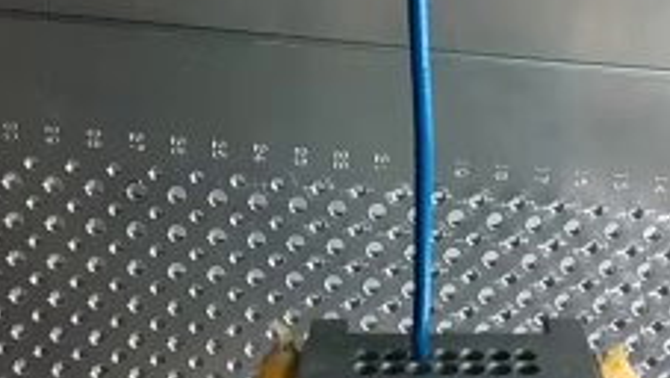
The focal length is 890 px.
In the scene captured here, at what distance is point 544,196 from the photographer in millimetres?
437

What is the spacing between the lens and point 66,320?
1.559 ft

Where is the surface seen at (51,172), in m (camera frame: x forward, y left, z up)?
(0.457, 0.138, 0.007)

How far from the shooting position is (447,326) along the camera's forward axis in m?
0.456

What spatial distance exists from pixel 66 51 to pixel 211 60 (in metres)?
0.068

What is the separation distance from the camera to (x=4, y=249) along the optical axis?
0.469 m

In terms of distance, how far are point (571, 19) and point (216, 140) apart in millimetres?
180

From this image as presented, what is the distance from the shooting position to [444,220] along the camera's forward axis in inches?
17.50

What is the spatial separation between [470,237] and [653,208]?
9.3 centimetres

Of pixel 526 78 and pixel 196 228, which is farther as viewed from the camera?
pixel 196 228

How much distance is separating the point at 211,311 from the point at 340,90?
135 millimetres

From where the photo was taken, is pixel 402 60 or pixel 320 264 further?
pixel 320 264

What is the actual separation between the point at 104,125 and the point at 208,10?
76 mm

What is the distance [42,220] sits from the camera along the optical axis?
0.463 metres

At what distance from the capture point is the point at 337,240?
1.486 ft

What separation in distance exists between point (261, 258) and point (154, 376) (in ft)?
0.291

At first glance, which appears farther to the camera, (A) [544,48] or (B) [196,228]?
(B) [196,228]

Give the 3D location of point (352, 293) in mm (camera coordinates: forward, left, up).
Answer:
(457, -9, -54)

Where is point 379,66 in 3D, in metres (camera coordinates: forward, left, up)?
(0.429, -0.021, 0.058)

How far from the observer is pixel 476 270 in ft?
1.477

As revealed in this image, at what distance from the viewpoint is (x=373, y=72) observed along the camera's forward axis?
1.412ft
